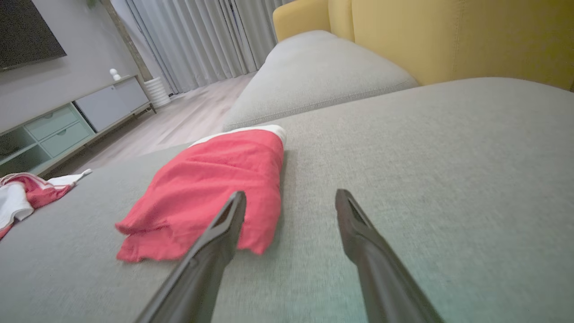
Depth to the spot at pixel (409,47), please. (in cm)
It's about 60 centimetres away.
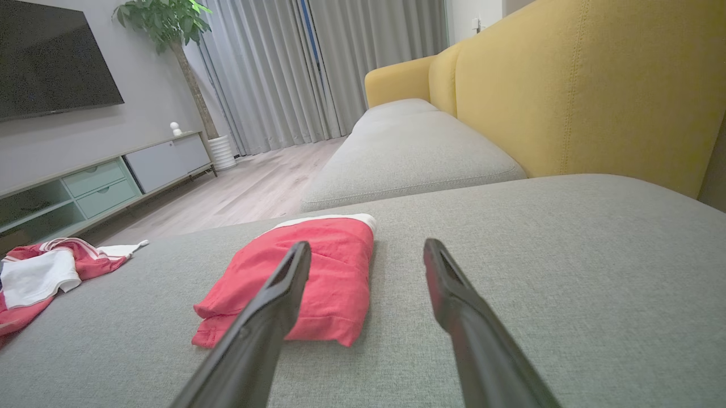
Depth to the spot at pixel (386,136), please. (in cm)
It's about 103 centimetres away.
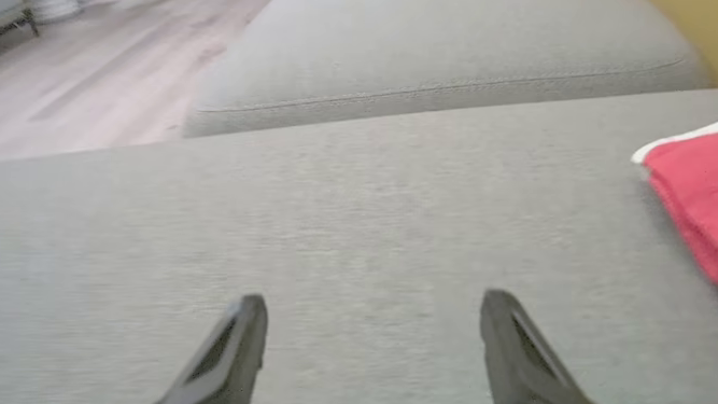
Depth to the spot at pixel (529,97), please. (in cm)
It's about 52 centimetres away.
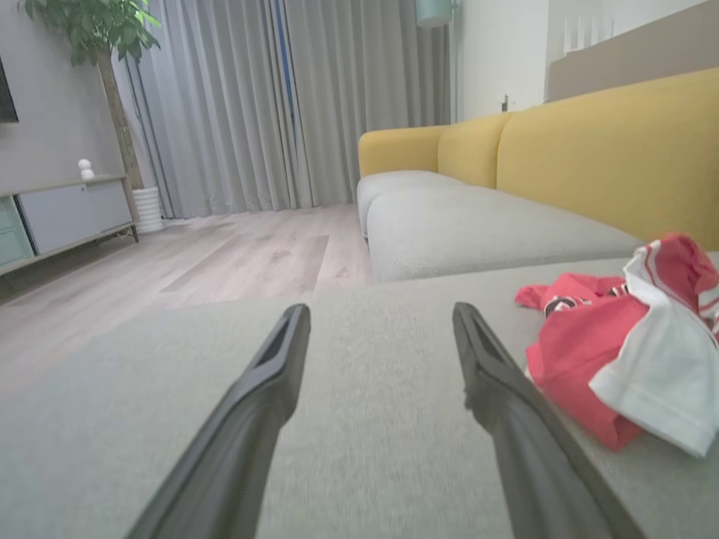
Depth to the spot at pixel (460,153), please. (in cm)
It's about 223 centimetres away.
